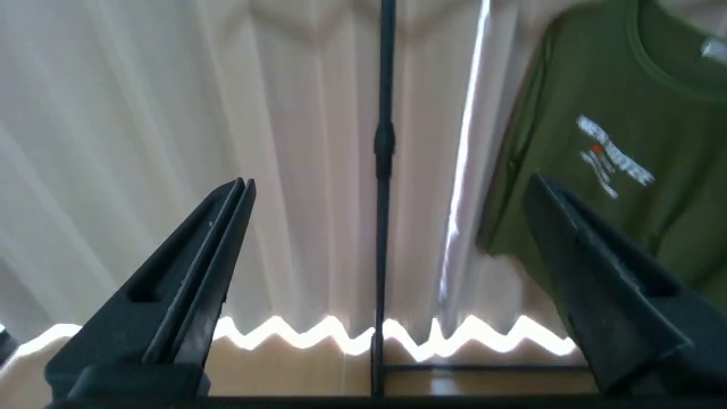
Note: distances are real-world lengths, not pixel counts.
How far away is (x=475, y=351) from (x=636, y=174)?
76.8 cm

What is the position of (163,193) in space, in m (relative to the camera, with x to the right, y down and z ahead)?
(-0.467, -0.022, 0.888)

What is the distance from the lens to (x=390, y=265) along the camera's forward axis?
3.377ft

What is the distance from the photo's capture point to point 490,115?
2.251 feet

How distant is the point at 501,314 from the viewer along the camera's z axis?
1.103 meters

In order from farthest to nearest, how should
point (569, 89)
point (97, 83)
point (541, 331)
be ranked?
point (541, 331)
point (97, 83)
point (569, 89)

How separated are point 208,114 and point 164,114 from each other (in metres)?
0.086

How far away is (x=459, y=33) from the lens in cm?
61.4

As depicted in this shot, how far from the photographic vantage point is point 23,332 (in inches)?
48.88

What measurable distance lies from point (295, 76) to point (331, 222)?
36.7 centimetres

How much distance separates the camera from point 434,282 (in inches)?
39.37

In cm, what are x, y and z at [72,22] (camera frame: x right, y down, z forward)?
(-50.9, -32.2, 66.0)

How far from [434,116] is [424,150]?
0.083 metres

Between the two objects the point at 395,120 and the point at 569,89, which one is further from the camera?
the point at 395,120

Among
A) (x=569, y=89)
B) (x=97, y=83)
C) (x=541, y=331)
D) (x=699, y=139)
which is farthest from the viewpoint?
(x=541, y=331)

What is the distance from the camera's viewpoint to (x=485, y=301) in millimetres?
1098

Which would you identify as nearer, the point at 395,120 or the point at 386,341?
the point at 395,120

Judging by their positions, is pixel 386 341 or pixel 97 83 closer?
pixel 97 83

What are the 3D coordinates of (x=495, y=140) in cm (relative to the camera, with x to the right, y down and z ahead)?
(27.3, -12.5, 73.7)

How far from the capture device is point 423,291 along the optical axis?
3.380 ft

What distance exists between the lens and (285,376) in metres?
1.110

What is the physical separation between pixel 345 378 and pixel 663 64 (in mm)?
1035

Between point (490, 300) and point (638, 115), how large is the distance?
69.9 cm
